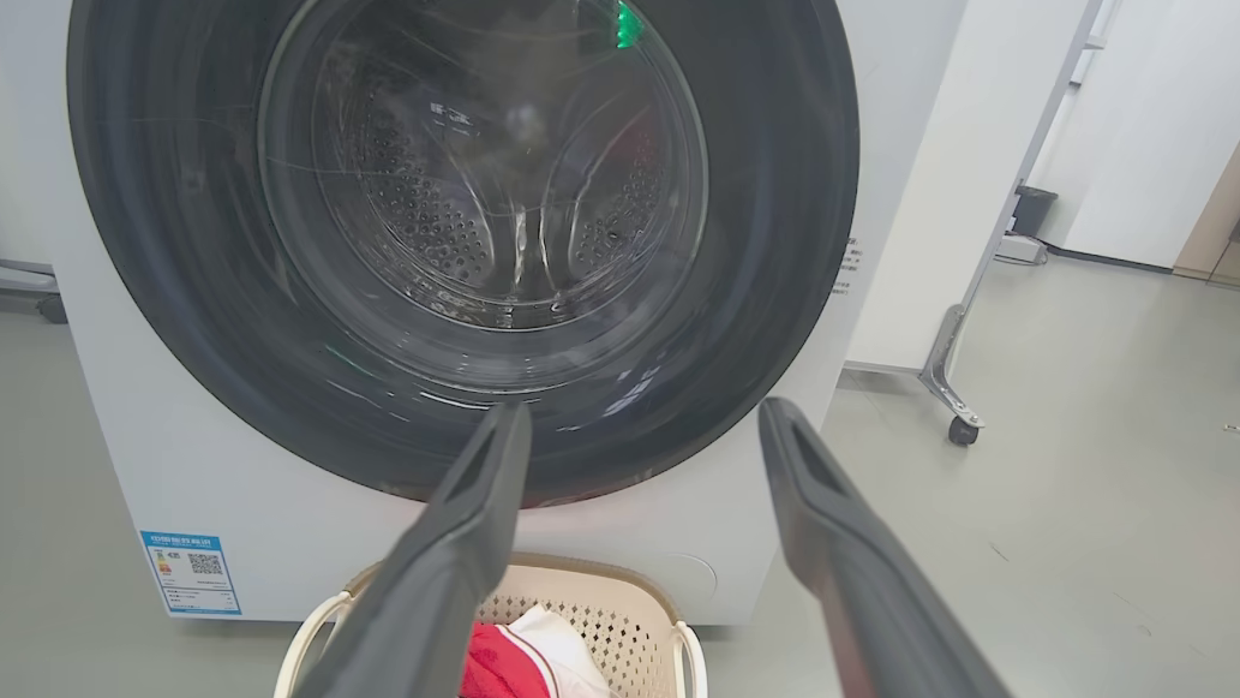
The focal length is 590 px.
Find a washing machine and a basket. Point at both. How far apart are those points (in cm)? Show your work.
Washing machine: at (469, 143), depth ≈ 43.4 cm
Basket: at (618, 612), depth ≈ 52.9 cm
Difference in the image plane ≈ 40.6 cm
Depth difference = 52.9 - 43.4 = 9.5 cm
Total distance = √(difference in the image plane² + depth difference²) = √(40.6² + 9.5²) = 41.7 cm
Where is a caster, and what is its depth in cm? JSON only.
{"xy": [960, 431], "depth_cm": 109.0}
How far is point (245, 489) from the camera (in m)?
0.47
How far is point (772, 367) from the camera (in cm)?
41.0
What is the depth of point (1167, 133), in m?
2.26
